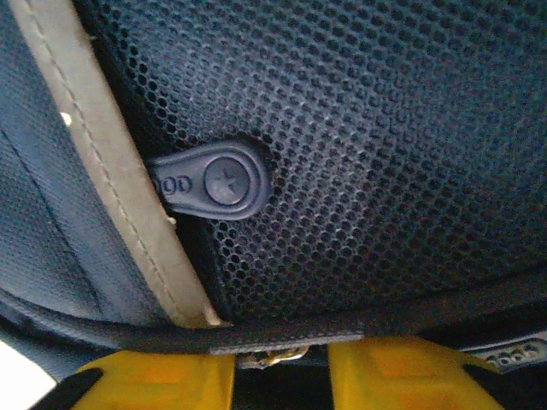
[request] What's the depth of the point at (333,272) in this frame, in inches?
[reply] Somewhere near 3 inches.
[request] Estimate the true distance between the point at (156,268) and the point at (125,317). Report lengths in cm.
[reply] Around 2 centimetres.
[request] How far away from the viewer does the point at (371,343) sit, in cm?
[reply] Close to 7 centimetres.
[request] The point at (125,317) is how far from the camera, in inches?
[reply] Maybe 3 inches.
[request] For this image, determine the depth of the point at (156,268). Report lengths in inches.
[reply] Depth: 3 inches.
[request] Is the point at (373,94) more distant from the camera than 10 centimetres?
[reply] No.
